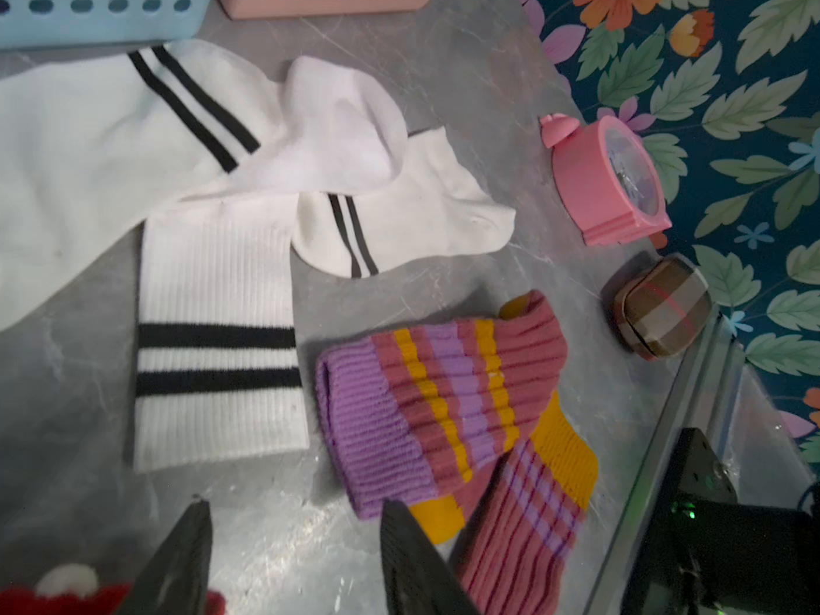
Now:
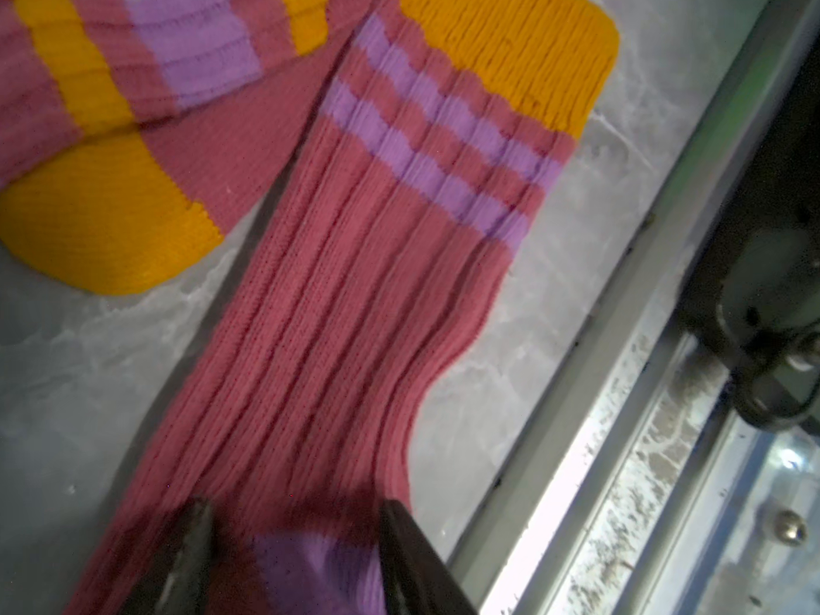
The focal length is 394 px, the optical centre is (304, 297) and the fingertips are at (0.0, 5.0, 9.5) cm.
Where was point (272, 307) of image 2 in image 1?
[480, 572]
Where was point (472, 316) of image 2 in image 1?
[552, 598]
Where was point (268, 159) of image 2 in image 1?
[483, 493]
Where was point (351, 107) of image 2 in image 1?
[512, 477]
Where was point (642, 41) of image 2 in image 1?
[602, 465]
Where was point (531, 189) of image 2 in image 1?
[571, 534]
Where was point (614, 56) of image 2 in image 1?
[596, 473]
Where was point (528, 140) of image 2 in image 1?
[568, 507]
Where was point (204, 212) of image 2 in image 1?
[461, 511]
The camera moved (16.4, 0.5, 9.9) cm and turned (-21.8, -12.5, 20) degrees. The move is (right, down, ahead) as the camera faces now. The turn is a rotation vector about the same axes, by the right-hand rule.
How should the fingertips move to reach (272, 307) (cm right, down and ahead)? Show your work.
Same point in image 1: (480, 572)
Lens distortion: small
Without the rotation = (480, 572) rotated by (21.8, 12.5, -20) degrees = (620, 328)
Shift in x = 620 - 272 = 348 px
Pixels from centre = 620 - 304 = 316 px
Depth = (focal length · move right - pixels from centre · move ahead) / shift = (394 · 16.4 - 316 · 9.9) / 348 = (6461.6 - 3128.4) / 348 = 3333.2 / 348 = 9.6 cm
Right of the camera = (x - centre x) · depth / focal length = (272 - 304) · 9.6 / 394 = -0.8 cm
Down from the camera = (y - centre y) · depth / focal length = (307 - 297) · 9.6 / 394 = 0.2 cm
Offset = (right, down, depth) - fingertips = (-0.8, 0.2, 9.6) - (0.0, 5.0, 9.5) = (-0.8, -4.8, 0.1) cm
Is that point where the fingertips would close? no
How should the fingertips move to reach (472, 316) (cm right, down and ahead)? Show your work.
Same point in image 1: (552, 598)
Lens distortion: small
Without the rotation = (552, 598) rotated by (21.8, 12.5, -20) degrees = (706, 331)
Shift in x = 706 - 472 = 234 px
Pixels from centre = 706 - 304 = 402 px
Depth = (focal length · move right - pixels from centre · move ahead) / shift = (394 · 16.4 - 402 · 9.9) / 234 = (6461.6 - 3979.8) / 234 = 2481.8 / 234 = 10.6 cm
Right of the camera = (x - centre x) · depth / focal length = (472 - 304) · 10.6 / 394 = 4.5 cm
Down from the camera = (y - centre y) · depth / focal length = (316 - 297) · 10.6 / 394 = 0.5 cm
Offset = (right, down, depth) - fingertips = (4.5, 0.5, 10.6) - (0.0, 5.0, 9.5) = (4.5, -4.5, 1.1) cm
Is that point where the fingertips would close? no
